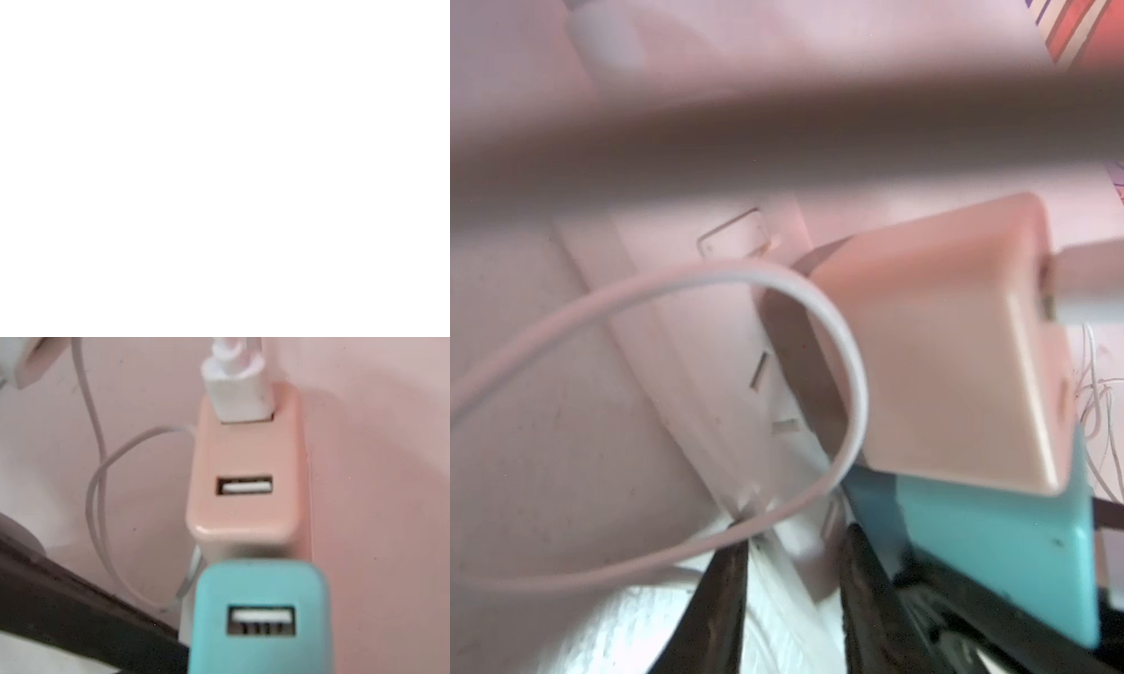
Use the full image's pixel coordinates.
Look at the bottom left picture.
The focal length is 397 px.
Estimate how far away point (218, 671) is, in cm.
7.2
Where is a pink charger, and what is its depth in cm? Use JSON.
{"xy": [244, 478], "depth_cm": 9.2}
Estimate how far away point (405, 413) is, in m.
0.17
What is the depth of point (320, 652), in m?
0.07
